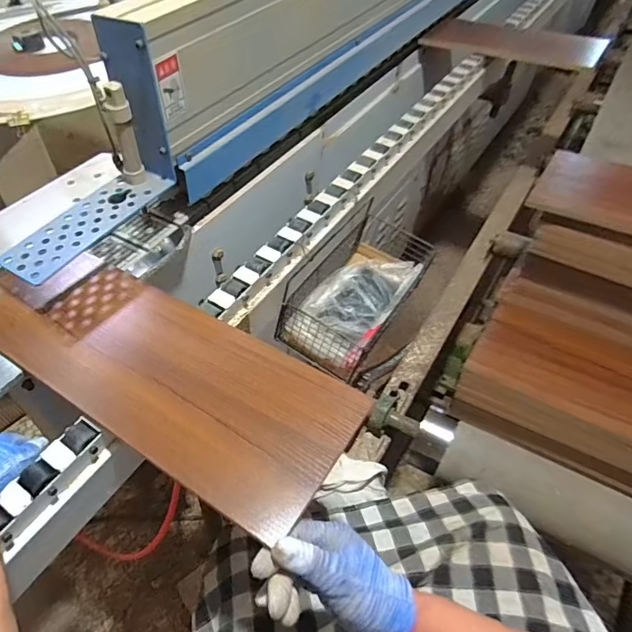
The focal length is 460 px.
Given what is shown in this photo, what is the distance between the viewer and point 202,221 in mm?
671

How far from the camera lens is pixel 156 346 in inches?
18.49

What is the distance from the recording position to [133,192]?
1.897 ft

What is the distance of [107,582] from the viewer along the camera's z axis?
3.613 ft

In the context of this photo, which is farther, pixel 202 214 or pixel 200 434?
pixel 202 214

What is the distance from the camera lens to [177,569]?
111.9 cm

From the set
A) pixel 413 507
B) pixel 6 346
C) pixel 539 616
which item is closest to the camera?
pixel 6 346

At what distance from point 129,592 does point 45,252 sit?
1012 millimetres

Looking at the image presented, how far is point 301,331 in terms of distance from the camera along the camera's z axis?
0.678 meters

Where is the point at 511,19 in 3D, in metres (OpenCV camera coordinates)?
(0.508, -0.787, 1.381)

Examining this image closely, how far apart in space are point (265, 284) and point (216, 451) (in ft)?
0.858

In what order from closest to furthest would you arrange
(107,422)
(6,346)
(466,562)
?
(107,422)
(6,346)
(466,562)

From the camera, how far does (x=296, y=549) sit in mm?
339

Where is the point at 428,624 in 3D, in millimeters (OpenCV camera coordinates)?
(85, 241, 355)

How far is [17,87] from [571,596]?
4.409 feet

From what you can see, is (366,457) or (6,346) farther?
(366,457)

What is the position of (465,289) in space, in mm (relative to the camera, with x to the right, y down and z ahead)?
(322, -54, 1084)

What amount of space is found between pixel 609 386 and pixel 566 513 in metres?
0.180

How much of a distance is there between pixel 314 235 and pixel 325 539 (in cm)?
43.3

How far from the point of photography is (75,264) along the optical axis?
55.2cm

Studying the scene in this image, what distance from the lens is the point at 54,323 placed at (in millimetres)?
486

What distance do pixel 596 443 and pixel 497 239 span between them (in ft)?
1.862

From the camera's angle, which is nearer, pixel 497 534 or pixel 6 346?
pixel 6 346
